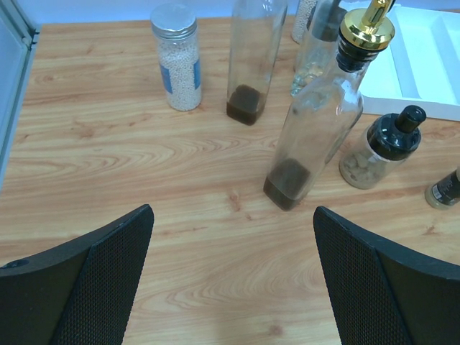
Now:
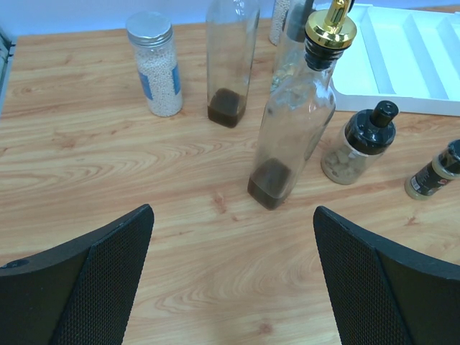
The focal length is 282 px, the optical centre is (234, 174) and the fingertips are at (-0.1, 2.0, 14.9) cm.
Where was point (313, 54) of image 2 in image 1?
[346, 55]
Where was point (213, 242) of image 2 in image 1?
[227, 240]
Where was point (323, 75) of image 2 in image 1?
[355, 76]
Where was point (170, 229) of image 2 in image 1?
[184, 224]
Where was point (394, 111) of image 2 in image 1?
[422, 117]
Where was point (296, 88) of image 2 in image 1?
[322, 89]
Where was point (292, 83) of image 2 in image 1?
[320, 83]
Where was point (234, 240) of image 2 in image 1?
[248, 239]
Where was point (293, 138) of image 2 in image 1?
[315, 140]
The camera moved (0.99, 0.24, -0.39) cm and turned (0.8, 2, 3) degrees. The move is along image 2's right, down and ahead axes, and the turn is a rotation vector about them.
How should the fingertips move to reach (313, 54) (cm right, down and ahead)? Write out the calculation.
Match in image 1: (346, 55)
Lens distortion: small
Corrected for the turn = (346, 55) rotated by (-0.8, -2, -3) degrees = (328, 56)
Shift in x = 328 − 313 = 15 px
Pixels from centre = 328 − 234 = 94 px
Depth = (focal length × move right − pixels from centre × move ahead) / shift = (282 × 0.99 − 94 × (-0.39)) / 15 = (279.18 − (-36.66)) / 15 = 315.84 / 15 = 21.1 cm
Right of the camera ≈ 6.0 cm
Down from the camera ≈ -9.1 cm
Offset = (right, down, depth) − fingertips = (6.0, -9.1, 21.1) − (-0.1, 2.0, 14.9) = (6.1, -11.1, 6.2) cm
If I closed now, would that point be between the fingertips? no
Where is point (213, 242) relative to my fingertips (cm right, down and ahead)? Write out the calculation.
Match in image 1: (227, 240)
Lens distortion: small
Corrected for the turn = (227, 240) rotated by (-0.8, -2, -3) degrees = (221, 245)
Shift in x = 221 − 213 = 8 px, too small to triangulate
Depth ≈ 37.7 cm
Right of the camera = (x − centre x) × depth / focal length = (213 − 234) × 37.7 / 282 = -2.8 cm
Down from the camera = (y − centre y) × depth / focal length = (242 − 174) × 37.7 / 282 = 9.1 cm
Offset = (right, down, depth) − fingertips = (-2.8, 9.1, 37.7) − (-0.1, 2.0, 14.9) = (-2.7, 7.1, 22.8) cm
If I closed now, would that point be between the fingertips? no
